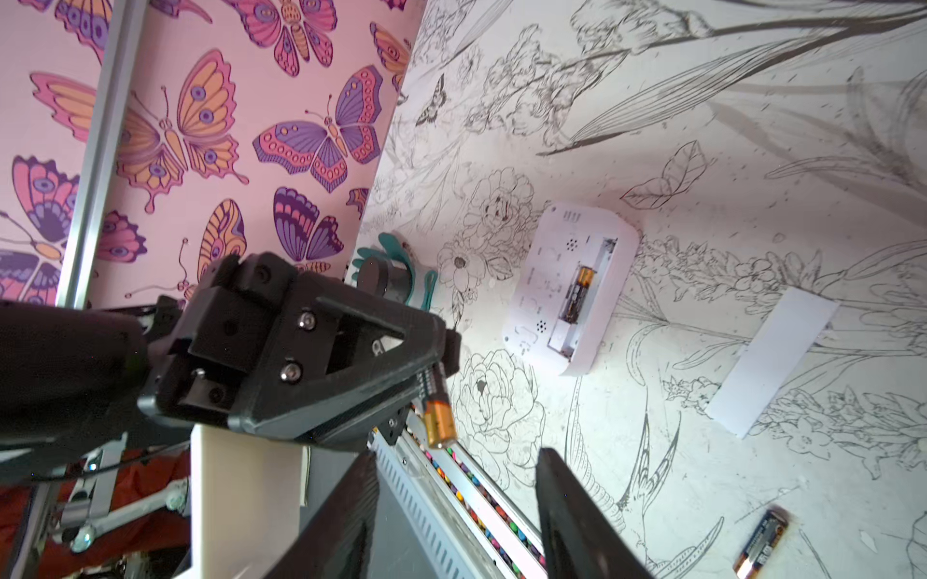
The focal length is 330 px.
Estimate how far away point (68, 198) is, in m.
0.489
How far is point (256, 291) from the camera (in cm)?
13.8
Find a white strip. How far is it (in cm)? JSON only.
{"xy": [772, 361], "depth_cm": 21.0}
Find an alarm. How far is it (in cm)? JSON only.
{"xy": [552, 280], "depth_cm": 28.6}
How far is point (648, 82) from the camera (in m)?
0.299
